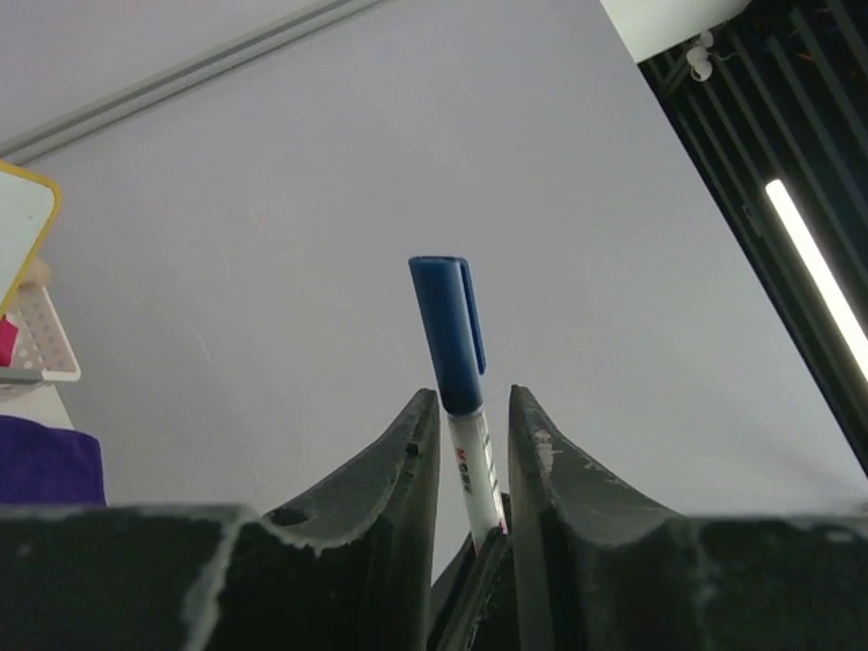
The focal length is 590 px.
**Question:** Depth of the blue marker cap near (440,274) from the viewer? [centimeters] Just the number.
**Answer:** 13.3

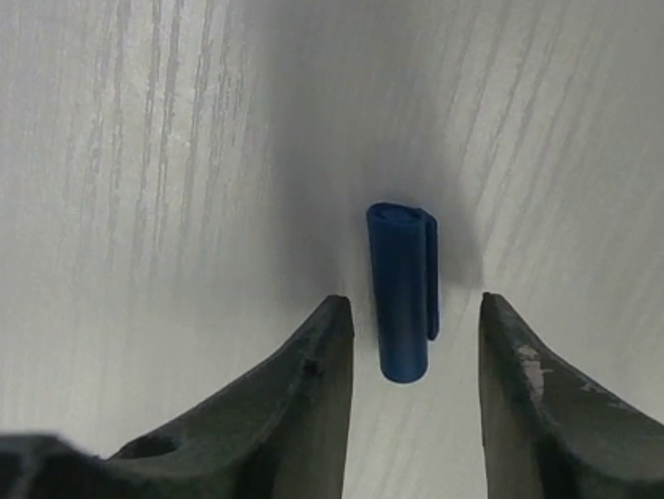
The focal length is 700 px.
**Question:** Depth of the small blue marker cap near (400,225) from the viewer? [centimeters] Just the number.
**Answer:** 13.9

